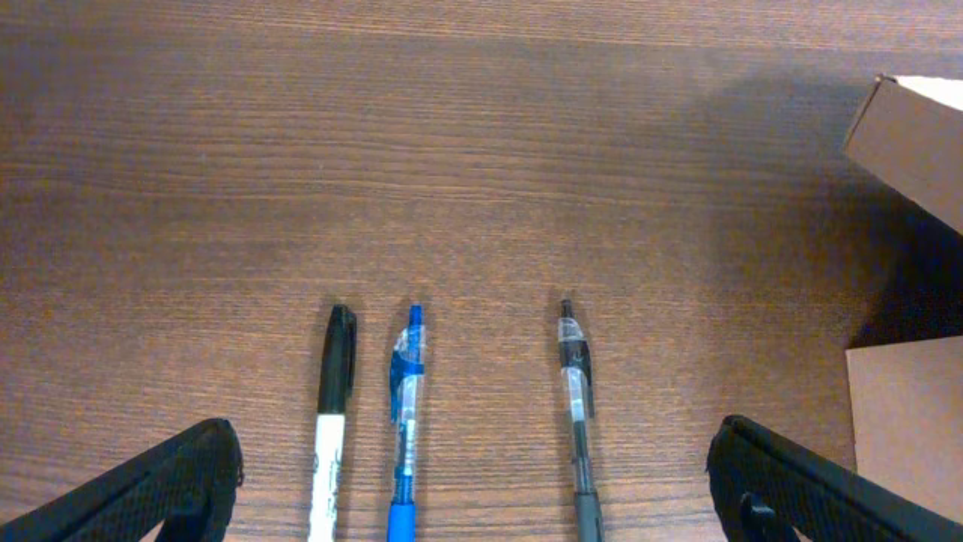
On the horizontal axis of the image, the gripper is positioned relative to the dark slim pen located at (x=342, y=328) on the right.
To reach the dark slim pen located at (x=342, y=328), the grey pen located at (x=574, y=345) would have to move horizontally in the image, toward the left.
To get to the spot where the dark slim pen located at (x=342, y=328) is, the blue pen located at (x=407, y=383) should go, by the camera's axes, 31 mm left, 24 mm up and 6 mm forward.
